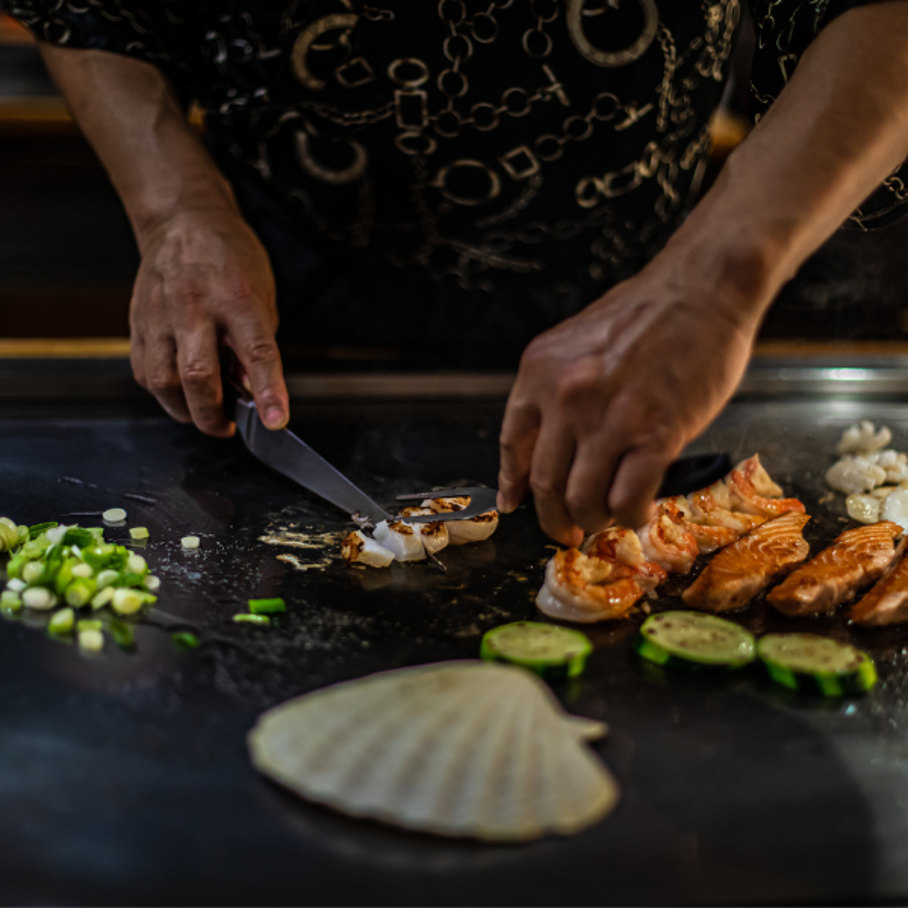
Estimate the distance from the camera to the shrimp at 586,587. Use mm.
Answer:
Around 581 mm
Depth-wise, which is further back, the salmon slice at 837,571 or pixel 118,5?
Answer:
Pixel 118,5
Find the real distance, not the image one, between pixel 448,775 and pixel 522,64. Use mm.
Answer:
Around 414 mm
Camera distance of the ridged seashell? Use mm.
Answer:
Around 487 mm
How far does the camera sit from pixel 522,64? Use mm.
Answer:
Around 726 mm
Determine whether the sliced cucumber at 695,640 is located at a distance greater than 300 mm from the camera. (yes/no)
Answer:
Yes
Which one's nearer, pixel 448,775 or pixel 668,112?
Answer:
Pixel 448,775
